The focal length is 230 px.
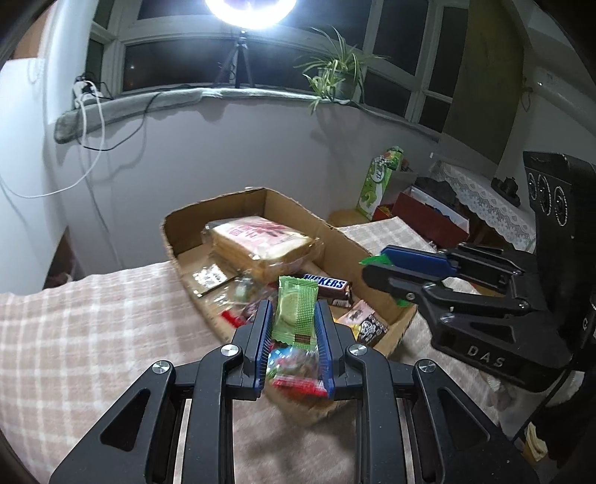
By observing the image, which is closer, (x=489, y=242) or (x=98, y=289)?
(x=98, y=289)

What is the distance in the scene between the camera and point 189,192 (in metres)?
0.584

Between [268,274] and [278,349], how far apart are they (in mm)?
74

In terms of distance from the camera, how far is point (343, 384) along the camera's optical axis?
0.065 meters

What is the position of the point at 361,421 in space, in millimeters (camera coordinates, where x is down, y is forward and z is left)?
(50, 50, -20)

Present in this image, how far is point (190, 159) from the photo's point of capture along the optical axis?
530 mm

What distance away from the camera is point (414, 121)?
5.372 feet

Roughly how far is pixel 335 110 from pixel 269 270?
628 mm

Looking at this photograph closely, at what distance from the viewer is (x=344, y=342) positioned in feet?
0.276

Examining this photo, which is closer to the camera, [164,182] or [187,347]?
[187,347]

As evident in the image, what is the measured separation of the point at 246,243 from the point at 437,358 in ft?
0.833

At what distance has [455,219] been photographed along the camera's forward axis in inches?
29.36

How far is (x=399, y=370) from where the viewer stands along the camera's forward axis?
6.9 centimetres

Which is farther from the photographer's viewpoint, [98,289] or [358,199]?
[358,199]

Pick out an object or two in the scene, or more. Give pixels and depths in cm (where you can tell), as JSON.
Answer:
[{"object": "beige checked cloth", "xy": [93, 319]}, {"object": "cardboard box", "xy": [328, 226], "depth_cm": 27.0}, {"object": "wrapped bread loaf", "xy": [260, 242], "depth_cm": 23.4}, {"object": "light green biscuit packet", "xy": [295, 312], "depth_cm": 11.7}, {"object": "green carton", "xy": [378, 182], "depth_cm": 82.5}]

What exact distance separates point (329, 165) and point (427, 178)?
1.881ft

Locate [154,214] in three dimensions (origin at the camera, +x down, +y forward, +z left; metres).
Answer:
(-0.096, 0.568, 0.402)

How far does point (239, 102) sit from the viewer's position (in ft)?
1.615
